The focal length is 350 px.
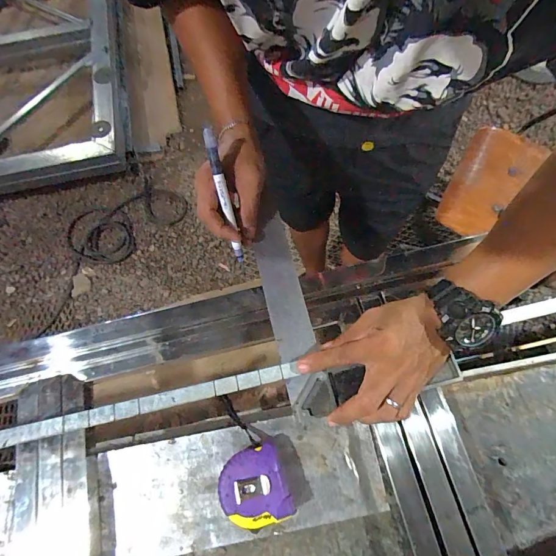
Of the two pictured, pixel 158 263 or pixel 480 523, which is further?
pixel 158 263

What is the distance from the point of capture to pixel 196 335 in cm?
41.8

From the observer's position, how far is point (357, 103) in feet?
1.298

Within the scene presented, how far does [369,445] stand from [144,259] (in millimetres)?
1200

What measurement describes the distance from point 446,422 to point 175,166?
143.9 cm

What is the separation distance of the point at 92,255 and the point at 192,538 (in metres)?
1.258

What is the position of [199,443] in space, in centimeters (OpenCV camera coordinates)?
(-9.0, 18.9, 40.5)

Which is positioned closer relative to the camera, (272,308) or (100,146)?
(272,308)

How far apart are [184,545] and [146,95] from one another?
1.731m

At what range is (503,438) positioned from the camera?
397 mm

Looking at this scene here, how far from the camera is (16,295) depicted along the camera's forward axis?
4.399 feet

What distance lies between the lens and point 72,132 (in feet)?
4.845

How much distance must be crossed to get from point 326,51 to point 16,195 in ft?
5.352

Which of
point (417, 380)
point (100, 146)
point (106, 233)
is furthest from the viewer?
point (106, 233)

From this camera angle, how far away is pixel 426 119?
538mm

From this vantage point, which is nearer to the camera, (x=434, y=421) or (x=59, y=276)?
(x=434, y=421)

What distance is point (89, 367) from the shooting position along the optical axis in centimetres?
41.6

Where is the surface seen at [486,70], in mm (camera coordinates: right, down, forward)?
(165, -164, 280)

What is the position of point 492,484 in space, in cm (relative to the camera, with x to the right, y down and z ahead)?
(23.0, 22.2, 38.0)

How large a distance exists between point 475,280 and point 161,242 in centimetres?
125.8

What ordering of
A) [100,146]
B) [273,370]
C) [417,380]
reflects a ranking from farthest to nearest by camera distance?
[100,146]
[273,370]
[417,380]

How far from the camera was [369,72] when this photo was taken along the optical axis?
0.349 metres

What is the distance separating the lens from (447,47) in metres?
0.278
